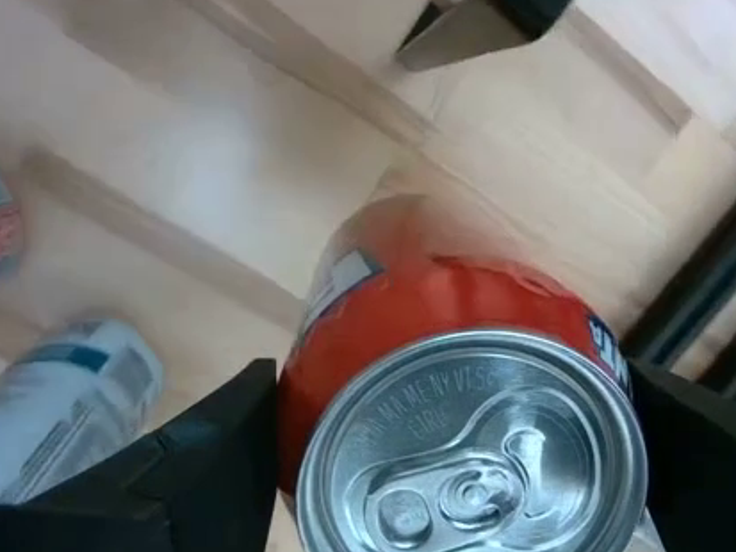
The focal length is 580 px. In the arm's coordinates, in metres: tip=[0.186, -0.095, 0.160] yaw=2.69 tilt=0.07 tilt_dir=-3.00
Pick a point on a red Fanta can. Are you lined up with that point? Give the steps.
Red Fanta can: pixel (464, 442)
Spot straight below the gripper: (475, 393)
Error right in the picture ≈ -0.005 m
Error up in the picture ≈ 0.003 m
Picture right, in the arm's axes = (cos(yaw), sin(yaw)) = (cos(2.69), sin(2.69)) = (-0.900, 0.436)
Picture up, in the arm's axes = (-sin(yaw), cos(yaw)) = (-0.436, -0.900)
Move = error right × picture right + error up × picture up = -0.005 × (-0.900, 0.436) + 0.003 × (-0.436, -0.900) = (0.003, -0.005) m
Goal = tip + move = (0.186, -0.095) + (0.003, -0.005) = (0.189, -0.100) m
Distance to move = √(0.003² + (-0.005)²) = 0.006 m
Lined up (within 0.02 m)? 0.006 < 0.02, so yes
